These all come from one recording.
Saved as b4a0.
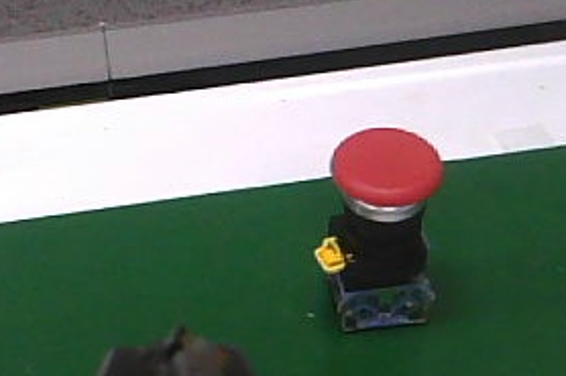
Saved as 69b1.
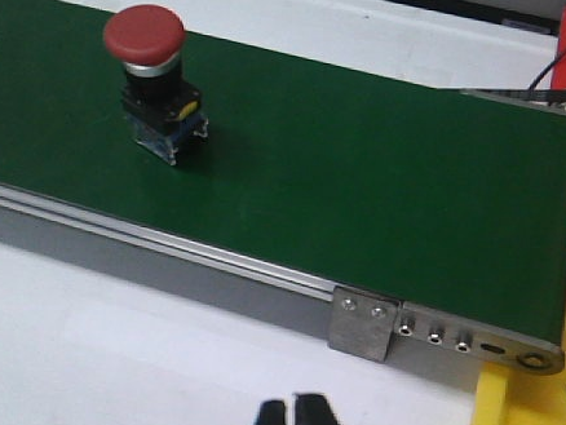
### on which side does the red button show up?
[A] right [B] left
B

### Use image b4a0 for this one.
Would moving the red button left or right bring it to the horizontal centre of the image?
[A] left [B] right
A

